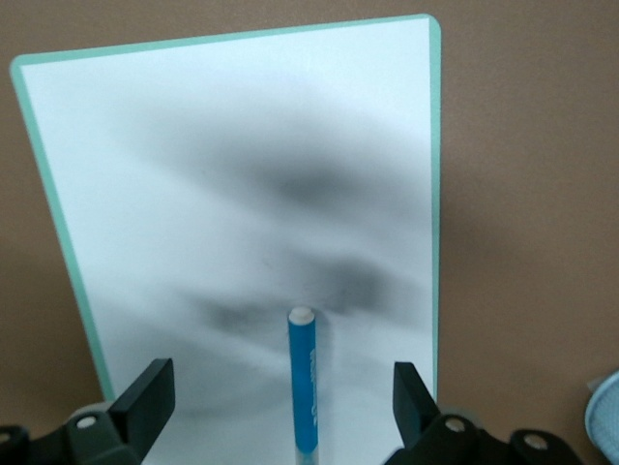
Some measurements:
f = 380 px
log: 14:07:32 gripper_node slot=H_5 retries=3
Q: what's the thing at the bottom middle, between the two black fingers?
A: a blue marker
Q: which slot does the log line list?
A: H_5
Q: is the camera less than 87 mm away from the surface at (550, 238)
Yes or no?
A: No.
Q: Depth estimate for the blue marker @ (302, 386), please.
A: 226 mm.
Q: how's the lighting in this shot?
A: dim and uneven, with soft shadows
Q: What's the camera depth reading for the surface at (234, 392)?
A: 248 mm.
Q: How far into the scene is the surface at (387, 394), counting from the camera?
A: 245 mm.
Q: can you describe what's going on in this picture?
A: a white board with a pale green border lies on a brown surface, with a blue marker in front of it between two black gripper fingers. there are dark smudgy patches across the white area. part of a rounded light blue object shows at the right edge.
